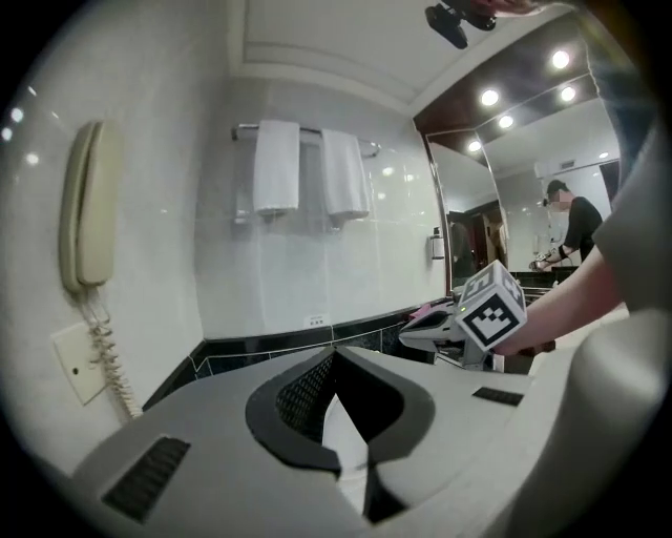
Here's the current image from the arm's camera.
**Question:** Is the point at (x=379, y=311) at a shallower depth than the point at (x=282, y=201)?
(A) No
(B) Yes
**Answer:** (A)

**Question:** For the point at (x=449, y=264) and the point at (x=309, y=286), whose distance to the camera is larger?
(A) the point at (x=309, y=286)
(B) the point at (x=449, y=264)
**Answer:** (B)

**Question:** Out of the point at (x=210, y=259) and the point at (x=351, y=357), which one is the farther away?
(A) the point at (x=351, y=357)
(B) the point at (x=210, y=259)
**Answer:** (B)

**Question:** Estimate how far the point at (x=309, y=286) lies from the point at (x=449, y=264) in the physical scene.
(A) 36.4 centimetres
(B) 371.8 centimetres
(C) 171.4 centimetres
(D) 79.0 centimetres
**Answer:** (D)

